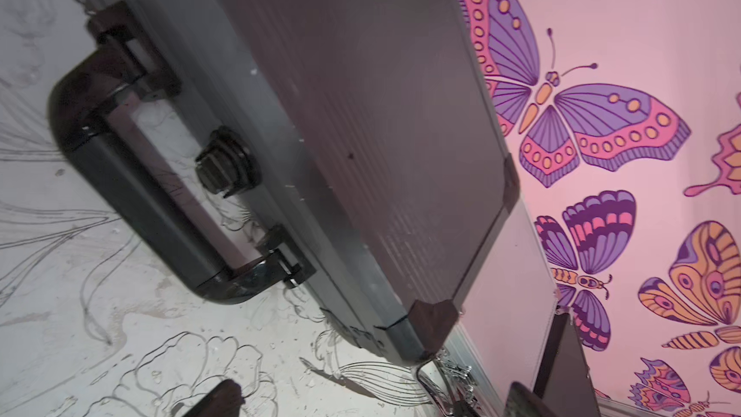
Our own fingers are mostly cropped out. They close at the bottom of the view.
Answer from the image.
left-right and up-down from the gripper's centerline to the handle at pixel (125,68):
12.0 centimetres to the left / 9.2 centimetres up
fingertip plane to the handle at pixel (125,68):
9.6 centimetres
